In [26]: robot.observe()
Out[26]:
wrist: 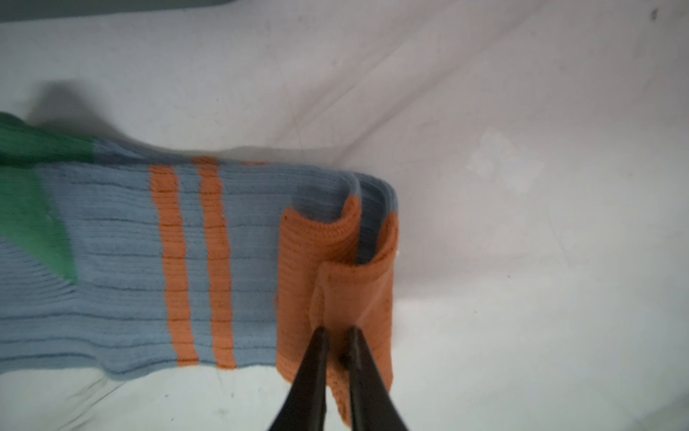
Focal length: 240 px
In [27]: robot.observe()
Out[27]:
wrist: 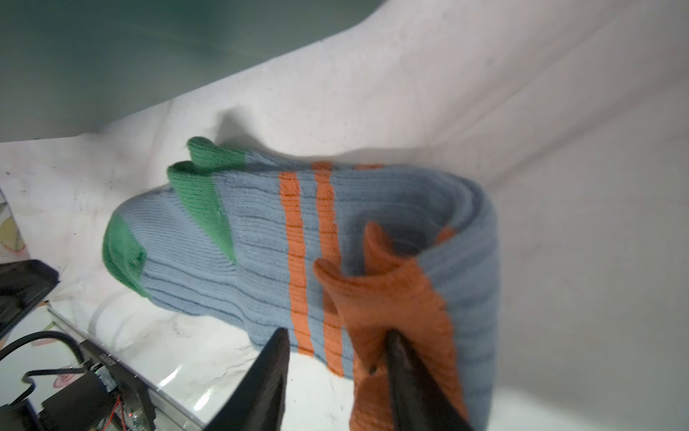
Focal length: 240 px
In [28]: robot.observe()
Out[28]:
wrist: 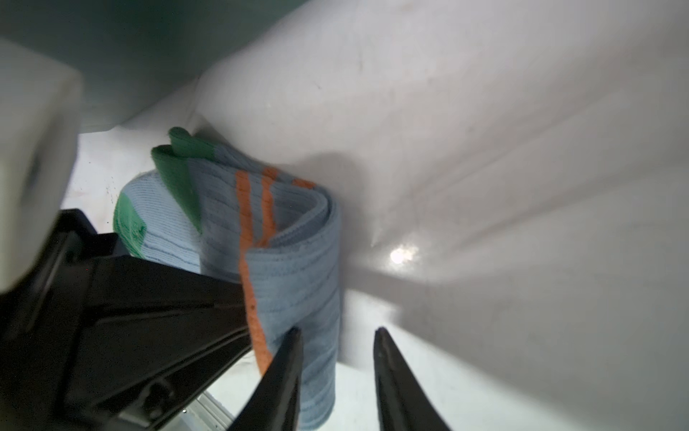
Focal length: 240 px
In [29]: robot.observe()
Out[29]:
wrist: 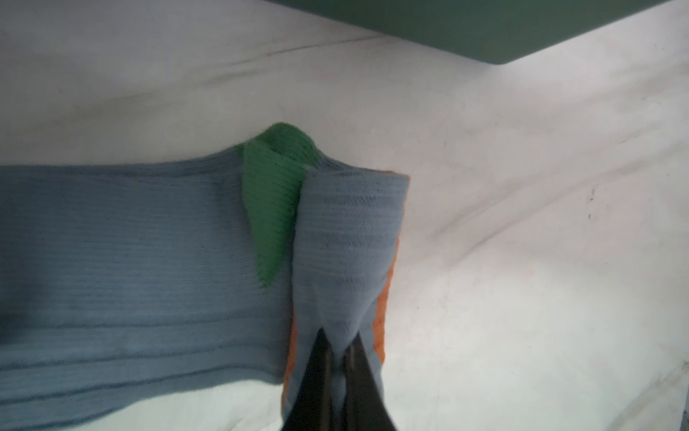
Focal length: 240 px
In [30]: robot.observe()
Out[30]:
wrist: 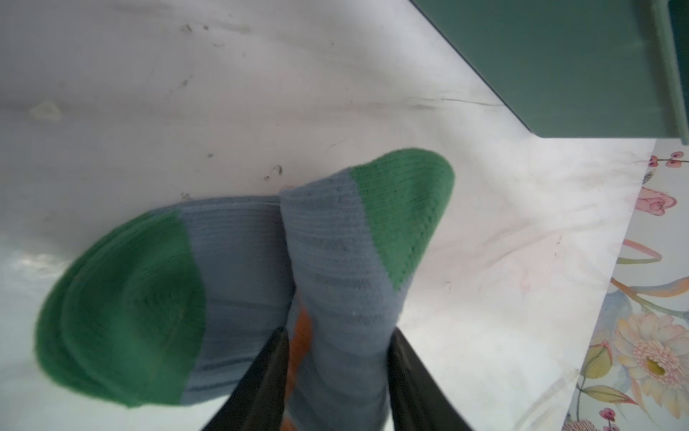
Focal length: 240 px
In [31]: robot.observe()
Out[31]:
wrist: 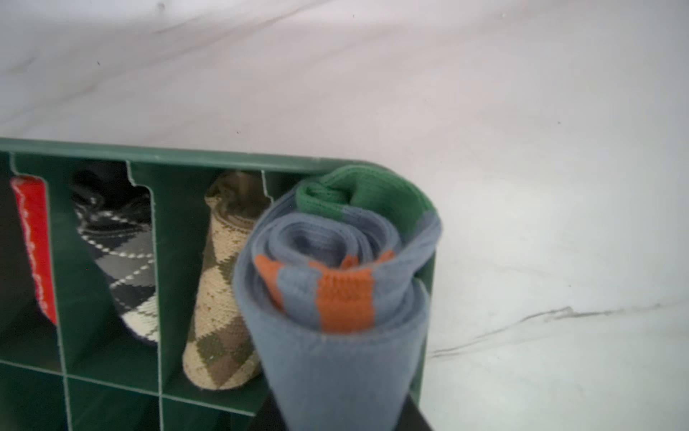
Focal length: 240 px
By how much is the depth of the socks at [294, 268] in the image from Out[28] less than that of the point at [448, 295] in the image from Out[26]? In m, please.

0.031 metres

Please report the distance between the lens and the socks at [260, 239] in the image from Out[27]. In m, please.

0.113 metres

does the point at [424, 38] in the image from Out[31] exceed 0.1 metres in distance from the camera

yes

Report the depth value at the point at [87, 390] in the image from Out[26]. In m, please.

0.123 metres

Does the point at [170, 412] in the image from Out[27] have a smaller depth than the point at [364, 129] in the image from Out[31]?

no

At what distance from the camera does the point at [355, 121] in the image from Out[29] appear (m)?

0.121 metres

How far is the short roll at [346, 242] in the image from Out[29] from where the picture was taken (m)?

0.081 metres

